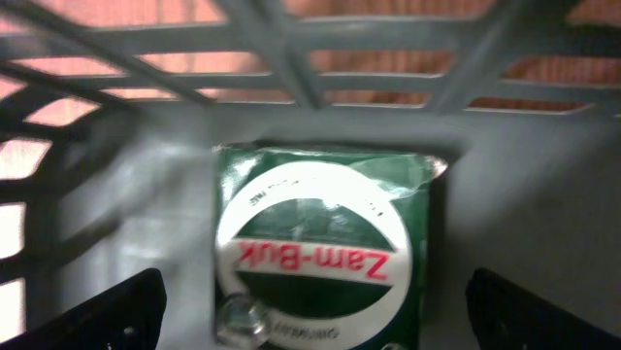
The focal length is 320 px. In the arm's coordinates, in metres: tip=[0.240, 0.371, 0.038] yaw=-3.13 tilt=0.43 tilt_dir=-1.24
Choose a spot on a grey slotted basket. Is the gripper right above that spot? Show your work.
Grey slotted basket: pixel (114, 194)
Spot straight below the gripper: (309, 287)
Offset right in the image ≈ -0.082 m
Offset up in the image ≈ 0.024 m
Image right, in the arm's axes = (cos(yaw), sin(yaw)) = (cos(-3.13), sin(-3.13)) = (-1.000, -0.012)
Image up, in the arm's axes = (-sin(yaw), cos(yaw)) = (0.012, -1.000)
Move = offset right × image right + offset up × image up = -0.082 × (-1.000, -0.012) + 0.024 × (0.012, -1.000) = (0.082, -0.023) m
Goal = tip + move = (0.240, 0.371) + (0.082, -0.023) = (0.322, 0.348) m
Length of the move = √(0.082² + (-0.023)²) = 0.085 m
Lined up (within 0.02 m)? 0.085 ≥ 0.02, so no
